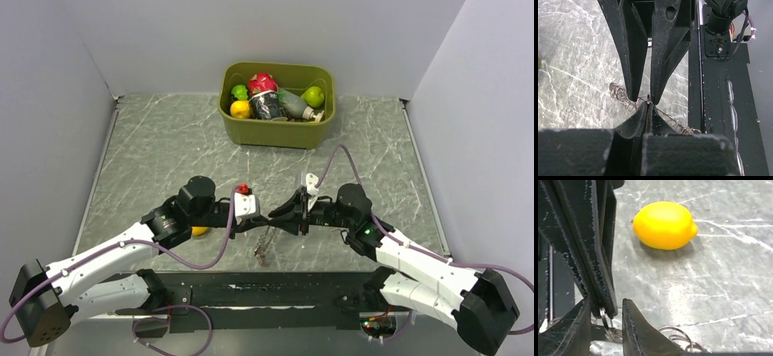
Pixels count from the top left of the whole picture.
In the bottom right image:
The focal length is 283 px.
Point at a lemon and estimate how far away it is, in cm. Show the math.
Pixel: (665, 226)
Opposite edges: (638, 239), (690, 213)
Size in the image = sqrt((690 - 638)^2 + (239 - 213)^2) = 58 px
Real size: about 8.0 cm
Depth = focal length * real size / size in the image = 283 * 8.0 / 58 = 39.0 cm
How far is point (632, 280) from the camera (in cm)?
39.9
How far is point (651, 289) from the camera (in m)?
0.385
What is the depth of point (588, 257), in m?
0.139
